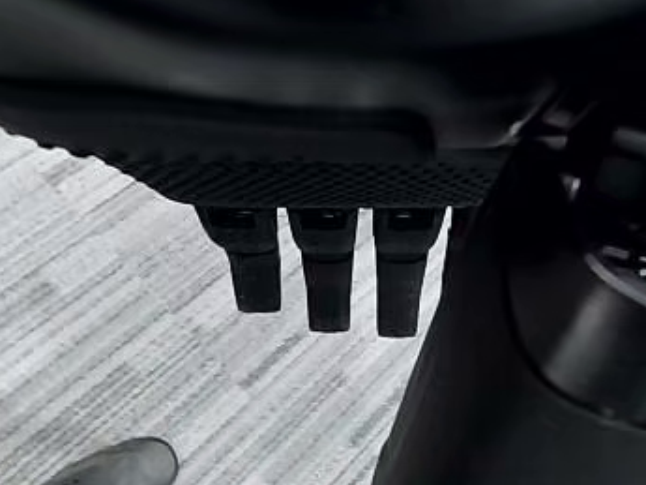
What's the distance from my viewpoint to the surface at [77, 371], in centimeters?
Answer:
56.4 cm
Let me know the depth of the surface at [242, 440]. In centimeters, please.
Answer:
58.3 cm
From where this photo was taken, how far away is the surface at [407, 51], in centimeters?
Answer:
5.1 cm
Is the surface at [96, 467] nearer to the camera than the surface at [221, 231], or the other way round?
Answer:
The surface at [221, 231]
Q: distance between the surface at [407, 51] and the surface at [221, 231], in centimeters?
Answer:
9.7 cm
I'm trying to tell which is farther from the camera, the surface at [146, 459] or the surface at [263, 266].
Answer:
The surface at [146, 459]
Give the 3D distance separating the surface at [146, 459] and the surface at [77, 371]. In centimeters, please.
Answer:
10.9 cm
